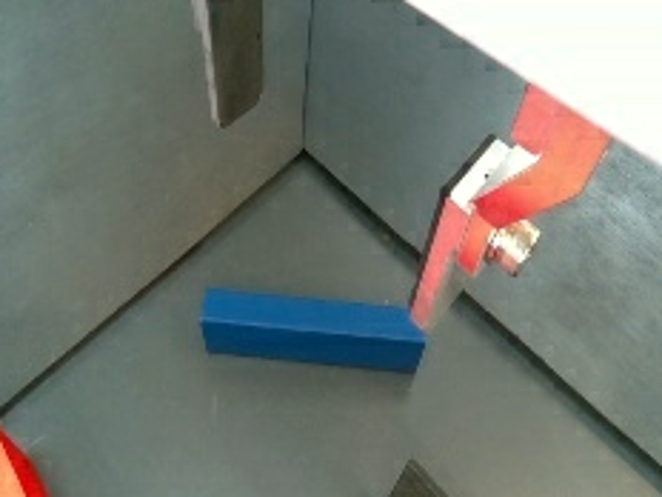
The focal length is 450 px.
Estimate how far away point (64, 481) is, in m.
0.279
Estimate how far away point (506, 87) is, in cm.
32.6
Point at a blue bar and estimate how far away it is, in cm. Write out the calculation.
Pixel: (232, 321)
Opposite edges: (201, 319), (422, 341)
Size in the image = √((422 − 201)² + (341 − 319)²) = 222 px
Physical size ≈ 14.6 cm
Depth = focal length × physical size / size in the image = 450 × 14.6 / 222 = 29.6 cm
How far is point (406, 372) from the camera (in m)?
0.315
